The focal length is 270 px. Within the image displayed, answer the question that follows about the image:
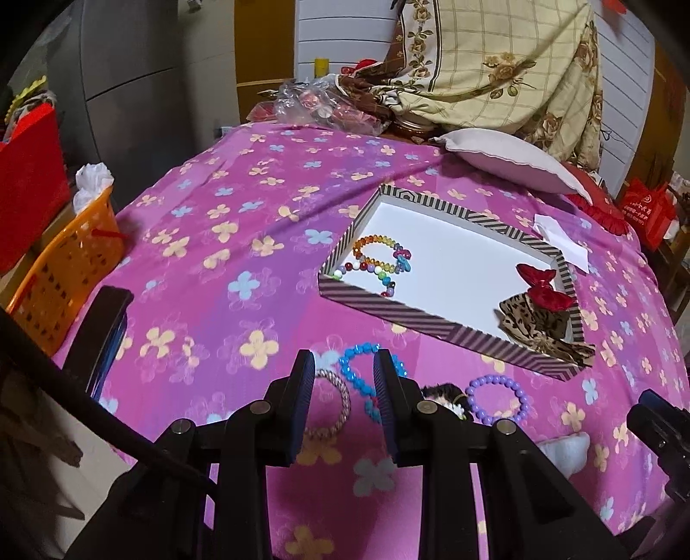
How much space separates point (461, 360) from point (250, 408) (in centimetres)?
23.7

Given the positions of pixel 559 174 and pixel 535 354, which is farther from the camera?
pixel 559 174

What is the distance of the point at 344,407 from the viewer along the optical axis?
0.22 meters

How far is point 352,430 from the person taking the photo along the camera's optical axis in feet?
0.68

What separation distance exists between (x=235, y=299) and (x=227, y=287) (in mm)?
22

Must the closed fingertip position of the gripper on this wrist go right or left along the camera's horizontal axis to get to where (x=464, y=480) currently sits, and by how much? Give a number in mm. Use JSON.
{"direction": "right", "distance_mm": 28}

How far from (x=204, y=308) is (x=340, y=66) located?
3.902ft

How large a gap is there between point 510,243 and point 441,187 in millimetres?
196

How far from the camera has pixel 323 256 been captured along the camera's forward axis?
34.0 centimetres

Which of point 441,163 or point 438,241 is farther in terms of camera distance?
point 441,163

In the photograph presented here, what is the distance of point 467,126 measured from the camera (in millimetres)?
691

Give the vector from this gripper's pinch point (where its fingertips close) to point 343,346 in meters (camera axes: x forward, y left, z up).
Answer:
(0.129, 0.002, -0.023)

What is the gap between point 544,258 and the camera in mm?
358

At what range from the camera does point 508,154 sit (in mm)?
456

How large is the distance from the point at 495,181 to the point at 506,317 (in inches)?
18.49

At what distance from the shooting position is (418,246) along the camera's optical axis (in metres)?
0.36

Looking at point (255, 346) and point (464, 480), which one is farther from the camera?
point (255, 346)

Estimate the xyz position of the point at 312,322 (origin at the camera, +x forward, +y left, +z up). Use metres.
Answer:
(0.276, 0.034, -0.036)

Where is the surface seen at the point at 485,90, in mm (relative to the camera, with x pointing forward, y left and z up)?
(677, -525, 744)

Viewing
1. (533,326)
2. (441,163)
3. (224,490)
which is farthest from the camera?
(441,163)

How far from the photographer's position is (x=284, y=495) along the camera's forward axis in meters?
0.16

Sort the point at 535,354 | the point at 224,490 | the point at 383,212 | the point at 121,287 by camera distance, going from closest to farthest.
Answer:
the point at 224,490, the point at 535,354, the point at 121,287, the point at 383,212

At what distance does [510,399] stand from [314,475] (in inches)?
8.12

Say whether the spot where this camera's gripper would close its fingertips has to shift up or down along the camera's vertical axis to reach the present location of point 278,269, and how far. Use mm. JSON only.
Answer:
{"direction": "up", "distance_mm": 59}

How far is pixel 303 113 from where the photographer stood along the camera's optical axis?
71.5 centimetres

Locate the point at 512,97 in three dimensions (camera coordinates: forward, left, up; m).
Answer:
(0.621, -0.605, 0.694)

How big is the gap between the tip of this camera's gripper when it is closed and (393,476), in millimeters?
137
